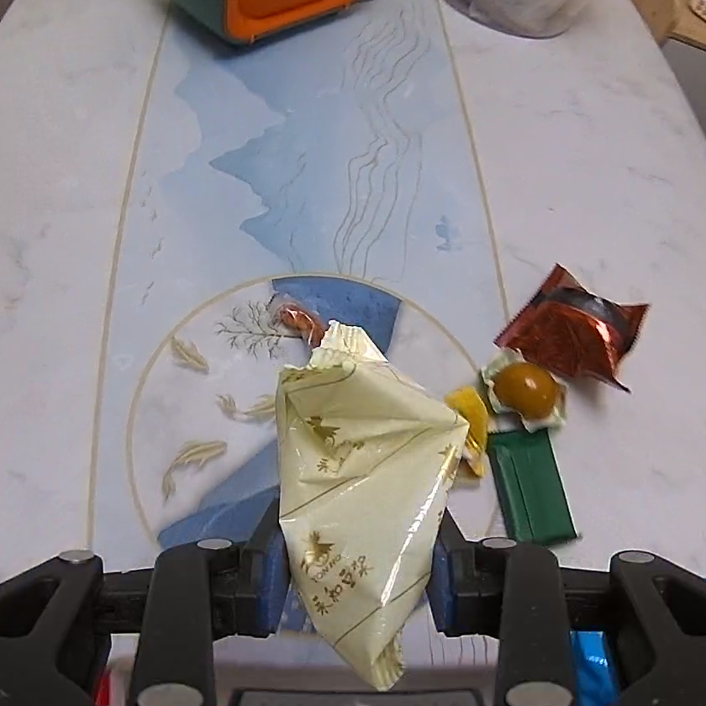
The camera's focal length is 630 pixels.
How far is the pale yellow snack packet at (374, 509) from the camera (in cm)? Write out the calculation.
Physical size ~ 3.5 cm
Opposite edges: (281, 484), (437, 527)
Apparent size = sqrt((437 - 281)**2 + (527 - 484)**2) = 162 px
Depth = focal length * physical size / apparent size = 630 * 3.5 / 162 = 13.6 cm
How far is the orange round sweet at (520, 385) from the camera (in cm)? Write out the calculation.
Physical size ~ 4.5 cm
Opposite edges: (499, 372), (554, 405)
Apparent size = sqrt((554 - 499)**2 + (405 - 372)**2) = 64 px
Depth = focal length * physical size / apparent size = 630 * 4.5 / 64 = 44.3 cm
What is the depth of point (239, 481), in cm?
38.5
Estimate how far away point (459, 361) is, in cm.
44.8
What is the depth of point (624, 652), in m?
0.078
